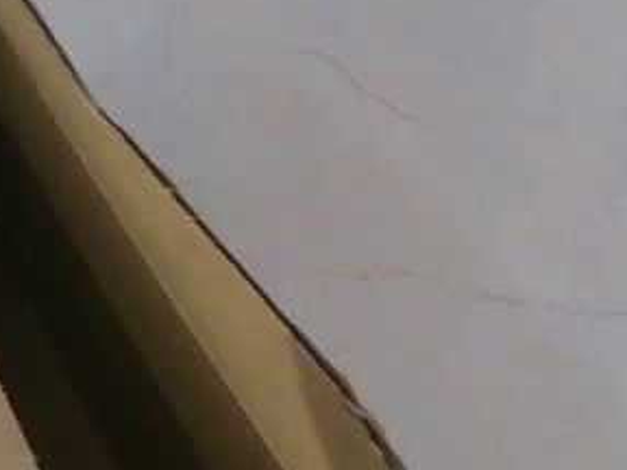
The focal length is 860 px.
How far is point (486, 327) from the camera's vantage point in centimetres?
35.4

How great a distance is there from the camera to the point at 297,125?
442 millimetres

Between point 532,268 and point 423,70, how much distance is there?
0.144m

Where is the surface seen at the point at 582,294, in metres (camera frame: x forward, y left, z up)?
(0.365, -0.116, -0.026)

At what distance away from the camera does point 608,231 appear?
38.9 centimetres

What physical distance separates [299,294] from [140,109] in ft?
0.486

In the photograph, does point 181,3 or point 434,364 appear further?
point 181,3

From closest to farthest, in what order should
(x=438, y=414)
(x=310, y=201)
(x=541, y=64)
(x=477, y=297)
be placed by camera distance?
(x=438, y=414)
(x=477, y=297)
(x=310, y=201)
(x=541, y=64)

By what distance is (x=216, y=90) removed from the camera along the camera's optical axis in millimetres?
462

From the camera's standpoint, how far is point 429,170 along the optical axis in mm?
418

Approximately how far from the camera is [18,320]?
1.142ft

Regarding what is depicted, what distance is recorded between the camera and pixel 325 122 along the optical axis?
1.453 feet

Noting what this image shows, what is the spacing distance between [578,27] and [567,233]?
15.9cm

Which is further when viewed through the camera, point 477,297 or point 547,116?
point 547,116

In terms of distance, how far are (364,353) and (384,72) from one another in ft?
0.599

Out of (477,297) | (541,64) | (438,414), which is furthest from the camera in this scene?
(541,64)

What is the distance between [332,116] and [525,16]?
139 millimetres

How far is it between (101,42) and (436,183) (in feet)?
0.691

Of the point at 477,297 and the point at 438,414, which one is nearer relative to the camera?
the point at 438,414

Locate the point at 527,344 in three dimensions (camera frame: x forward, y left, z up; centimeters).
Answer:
(34.8, -8.8, -4.5)

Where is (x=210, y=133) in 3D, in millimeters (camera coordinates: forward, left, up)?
(438, 51, 50)

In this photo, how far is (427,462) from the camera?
12.31 inches

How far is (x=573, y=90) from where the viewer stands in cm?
45.6
